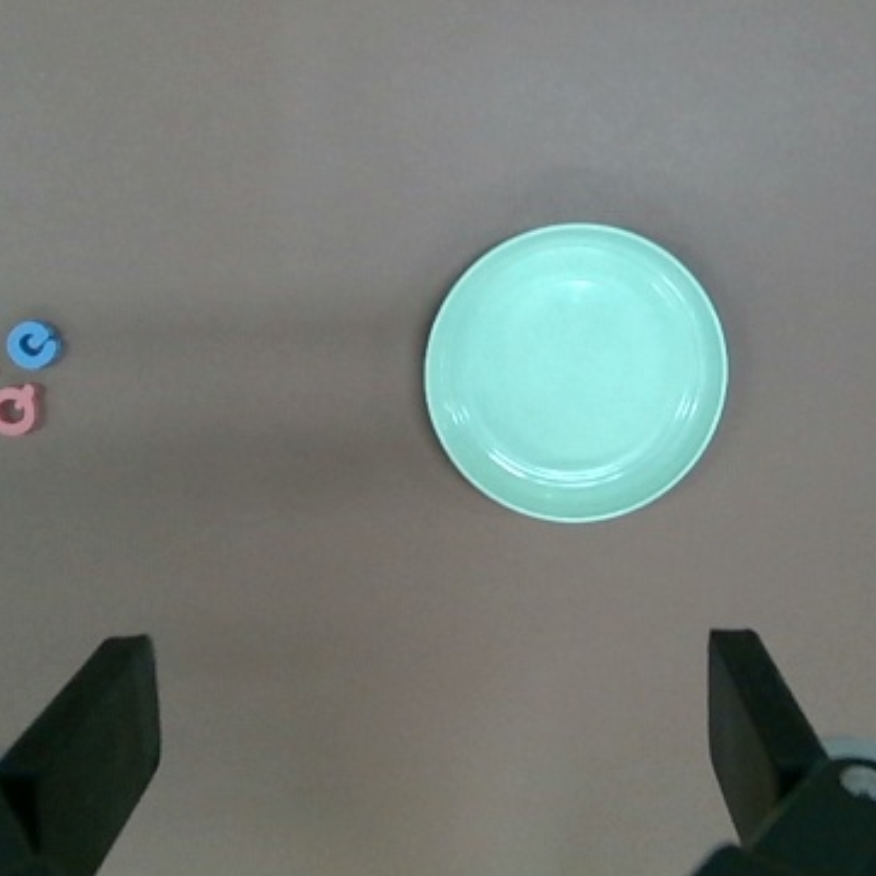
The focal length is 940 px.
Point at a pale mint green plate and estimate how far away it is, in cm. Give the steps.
Position in the image: (577, 342)
Endpoints: (427, 372), (727, 372)
Size in pixels = 727 - 427 = 300 px
Real size ≈ 19.9 cm
Distance = focal length * real size / size in pixels = 940 * 19.9 / 300 = 62.4 cm
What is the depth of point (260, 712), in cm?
66.1
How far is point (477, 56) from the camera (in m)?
0.614
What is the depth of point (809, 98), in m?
0.621
